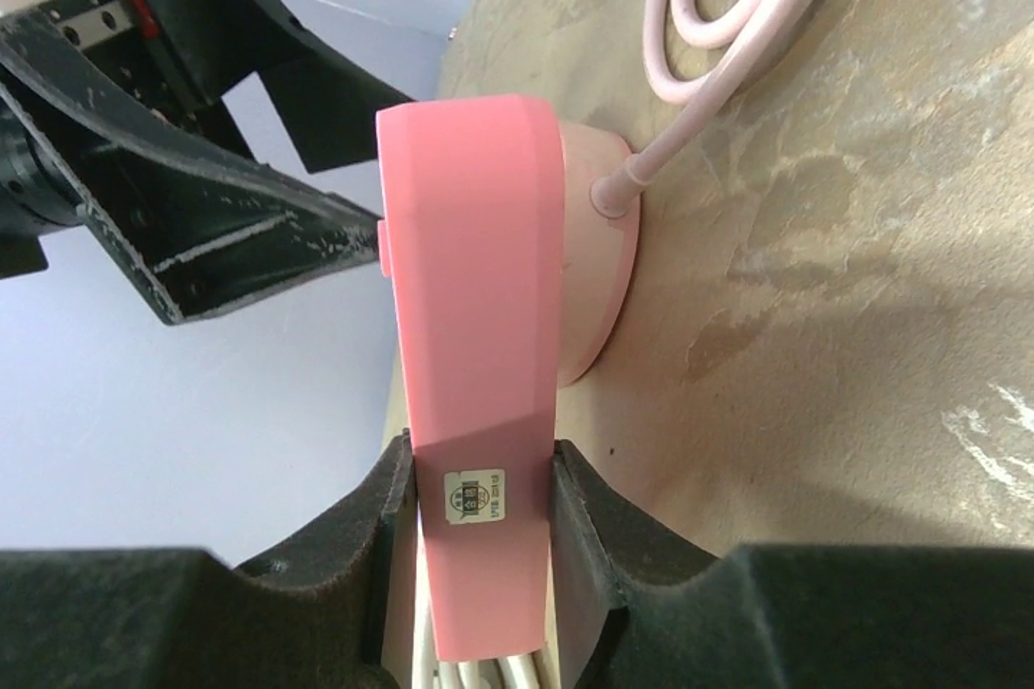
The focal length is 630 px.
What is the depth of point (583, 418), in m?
0.225
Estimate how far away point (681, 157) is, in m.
0.191
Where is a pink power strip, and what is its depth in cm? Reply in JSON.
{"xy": [470, 151], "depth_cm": 10.2}
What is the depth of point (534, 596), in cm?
15.1
